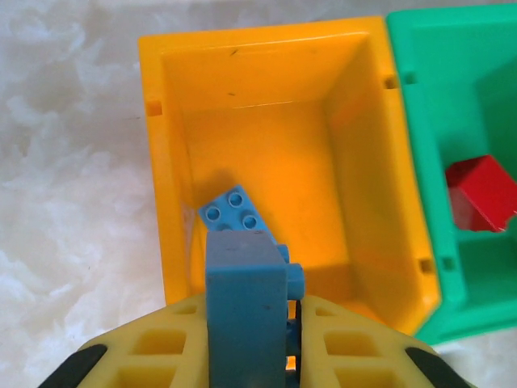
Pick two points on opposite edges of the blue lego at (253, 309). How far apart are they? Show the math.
Physical size ≈ 1.8 cm
Opposite edges: (207, 309), (286, 309)
Apparent size = 286 - 207 = 79 px
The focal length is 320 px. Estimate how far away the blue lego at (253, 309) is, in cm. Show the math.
Distance from the camera = focal length · physical size / apparent size = 320 · 1.8 / 79 = 7.3 cm
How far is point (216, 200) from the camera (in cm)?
19.7
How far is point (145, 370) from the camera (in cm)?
5.8
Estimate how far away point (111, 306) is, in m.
0.206
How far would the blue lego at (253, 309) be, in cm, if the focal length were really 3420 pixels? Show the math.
Distance from the camera = focal length · physical size / apparent size = 3420 · 1.8 / 79 = 77.9 cm
